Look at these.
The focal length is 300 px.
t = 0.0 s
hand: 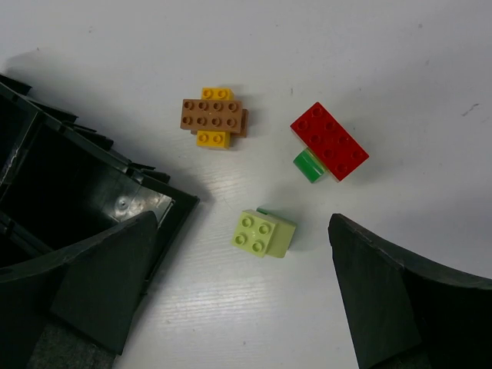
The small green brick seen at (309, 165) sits 30.8 centimeters from the camera.
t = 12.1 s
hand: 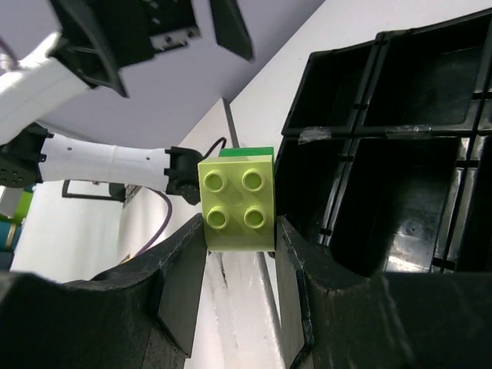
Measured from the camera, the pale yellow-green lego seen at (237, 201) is 13.1 centimeters away.
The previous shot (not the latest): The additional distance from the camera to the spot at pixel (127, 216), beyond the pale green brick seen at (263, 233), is 10.1 centimeters.
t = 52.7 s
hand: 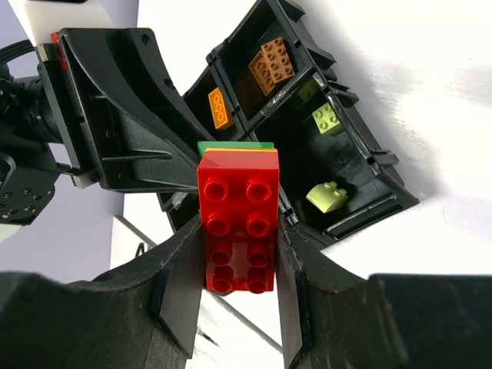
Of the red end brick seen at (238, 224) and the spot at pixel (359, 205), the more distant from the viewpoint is the spot at pixel (359, 205).
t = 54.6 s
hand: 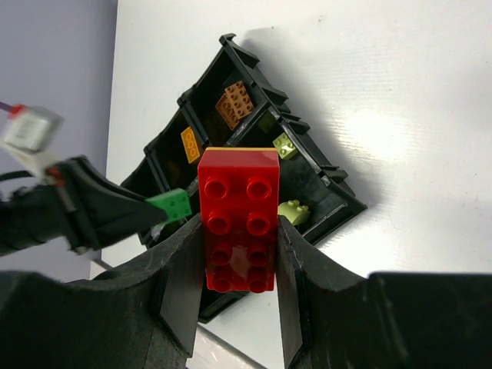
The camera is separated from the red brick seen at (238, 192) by 12.5 centimeters.
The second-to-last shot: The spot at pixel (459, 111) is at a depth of 30.3 centimeters.
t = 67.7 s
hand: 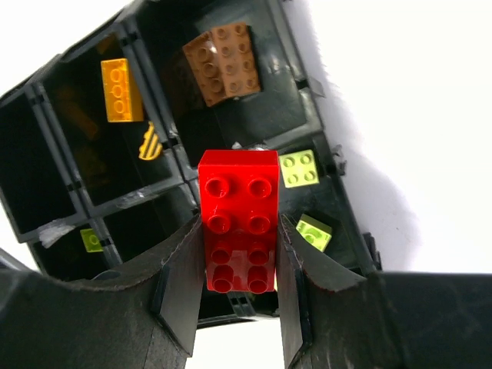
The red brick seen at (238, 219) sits 13.2 centimeters from the camera.
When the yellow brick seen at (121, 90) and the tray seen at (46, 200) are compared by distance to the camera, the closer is the yellow brick.
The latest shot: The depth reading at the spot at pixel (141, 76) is 24.1 centimeters.
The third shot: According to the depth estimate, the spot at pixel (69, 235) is 79.5 centimeters from the camera.
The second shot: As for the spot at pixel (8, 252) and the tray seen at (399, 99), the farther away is the spot at pixel (8, 252).
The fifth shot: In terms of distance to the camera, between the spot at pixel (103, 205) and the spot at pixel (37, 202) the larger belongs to the spot at pixel (37, 202).
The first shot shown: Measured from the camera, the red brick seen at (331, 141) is 24.7 centimeters away.
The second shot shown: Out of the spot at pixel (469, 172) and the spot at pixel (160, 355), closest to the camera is the spot at pixel (160, 355).
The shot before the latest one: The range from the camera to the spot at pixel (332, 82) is 41.6 centimeters.
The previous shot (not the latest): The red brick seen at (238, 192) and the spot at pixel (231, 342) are 50.6 centimeters apart.
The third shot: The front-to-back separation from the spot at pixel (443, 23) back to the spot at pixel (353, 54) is 6.5 centimeters.
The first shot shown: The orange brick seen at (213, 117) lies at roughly 30.9 centimeters from the camera.
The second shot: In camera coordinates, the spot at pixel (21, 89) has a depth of 35.6 centimeters.
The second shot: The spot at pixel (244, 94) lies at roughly 72.9 centimeters from the camera.
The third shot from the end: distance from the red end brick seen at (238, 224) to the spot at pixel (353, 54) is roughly 32.3 centimeters
